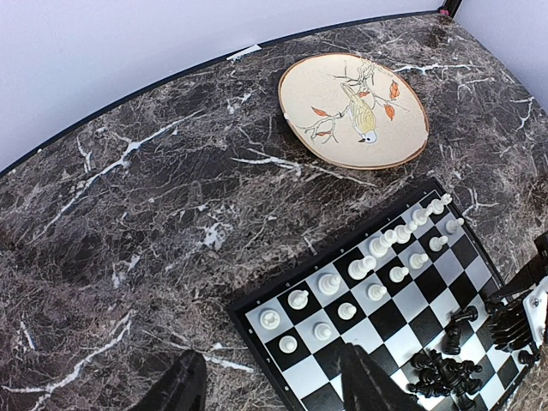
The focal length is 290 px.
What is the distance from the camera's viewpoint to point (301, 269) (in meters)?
0.277

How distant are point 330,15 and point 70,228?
0.540 metres

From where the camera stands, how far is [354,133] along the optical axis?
0.347 meters

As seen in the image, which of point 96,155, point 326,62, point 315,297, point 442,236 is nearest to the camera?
point 315,297

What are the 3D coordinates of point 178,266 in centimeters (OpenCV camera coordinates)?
(-9.7, 6.2, 28.7)

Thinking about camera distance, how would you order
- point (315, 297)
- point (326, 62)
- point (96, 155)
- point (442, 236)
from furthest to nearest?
point (326, 62)
point (96, 155)
point (442, 236)
point (315, 297)

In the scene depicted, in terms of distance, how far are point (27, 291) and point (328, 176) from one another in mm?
396

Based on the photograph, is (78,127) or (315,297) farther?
(78,127)

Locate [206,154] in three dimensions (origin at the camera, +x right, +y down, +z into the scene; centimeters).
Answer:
(-8.0, -6.1, 34.0)

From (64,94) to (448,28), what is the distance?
2.488 feet

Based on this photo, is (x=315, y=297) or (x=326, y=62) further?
(x=326, y=62)

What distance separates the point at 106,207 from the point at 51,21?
245 millimetres

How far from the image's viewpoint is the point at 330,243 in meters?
0.303

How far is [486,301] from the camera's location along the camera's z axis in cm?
26.1

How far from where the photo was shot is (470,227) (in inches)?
11.76

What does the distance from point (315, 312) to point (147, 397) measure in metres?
0.217

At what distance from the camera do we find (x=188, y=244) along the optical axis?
0.297 meters

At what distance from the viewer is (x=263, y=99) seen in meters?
0.376

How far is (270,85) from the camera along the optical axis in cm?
38.8

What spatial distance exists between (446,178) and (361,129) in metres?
0.132

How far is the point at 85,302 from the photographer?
264 mm

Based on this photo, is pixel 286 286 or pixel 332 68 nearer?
pixel 286 286

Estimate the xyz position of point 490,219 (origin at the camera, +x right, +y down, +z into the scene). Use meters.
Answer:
(0.290, 0.018, 0.321)
